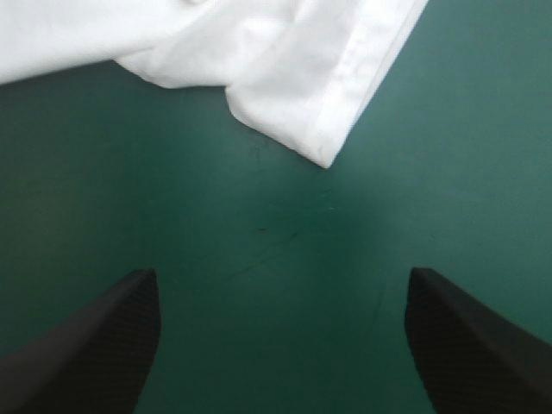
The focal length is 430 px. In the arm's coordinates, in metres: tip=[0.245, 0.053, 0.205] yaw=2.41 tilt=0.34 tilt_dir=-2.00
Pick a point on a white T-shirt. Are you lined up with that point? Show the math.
White T-shirt: pixel (302, 65)
Where the gripper would land: (299, 233)
Gap right in the picture ~ 0.000 m
Gap up in the picture ~ 0.096 m
Picture right, in the arm's axes = (cos(yaw), sin(yaw)) = (cos(2.41), sin(2.41)) = (-0.744, 0.668)
Picture up, in the arm's axes = (-sin(yaw), cos(yaw)) = (-0.668, -0.744)
Move = gap right * picture right + gap up * picture up = 0.000 * (-0.744, 0.668) + 0.096 * (-0.668, -0.744) = (-0.064, -0.071) m
Target = tip + move = (0.245, 0.053) + (-0.064, -0.071) = (0.181, -0.018) m
Distance to move = sqrt((-0.064)**2 + (-0.071)**2) = 0.096 m
Lined up (within 0.02 m)? 0.096 >= 0.02, so no
